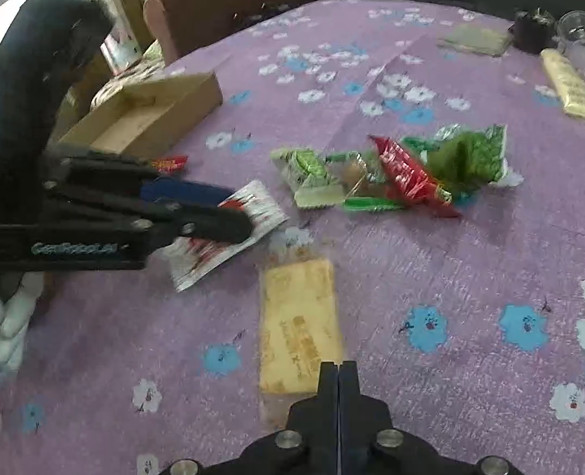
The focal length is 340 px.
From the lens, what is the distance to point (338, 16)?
1.698 ft

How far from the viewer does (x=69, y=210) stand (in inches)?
4.42

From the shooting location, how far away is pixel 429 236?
167 millimetres

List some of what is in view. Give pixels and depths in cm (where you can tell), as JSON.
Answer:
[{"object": "cream packet", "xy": [574, 89], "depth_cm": 21.6}, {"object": "clear cup", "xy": [583, 40]}, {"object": "tan biscuit pack", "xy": [299, 318], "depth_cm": 14.5}]

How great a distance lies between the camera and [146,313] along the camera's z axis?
0.598 feet

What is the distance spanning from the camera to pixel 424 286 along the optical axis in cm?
14.9

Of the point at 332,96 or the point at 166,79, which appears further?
the point at 166,79

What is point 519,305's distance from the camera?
0.420 feet

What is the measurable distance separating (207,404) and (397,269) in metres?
0.113

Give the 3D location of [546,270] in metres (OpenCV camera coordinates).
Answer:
(0.128, 0.013, 0.134)

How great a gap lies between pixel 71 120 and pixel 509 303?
3.454 meters

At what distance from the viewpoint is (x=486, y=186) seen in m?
0.180

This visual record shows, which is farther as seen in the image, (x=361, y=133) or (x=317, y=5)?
(x=317, y=5)

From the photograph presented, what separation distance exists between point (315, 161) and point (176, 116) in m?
0.169

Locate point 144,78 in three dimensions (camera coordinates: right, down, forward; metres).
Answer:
(-1.009, -1.075, 1.904)

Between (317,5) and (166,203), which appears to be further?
(317,5)

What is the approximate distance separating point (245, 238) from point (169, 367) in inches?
3.12

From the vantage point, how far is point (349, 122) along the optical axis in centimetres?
25.4
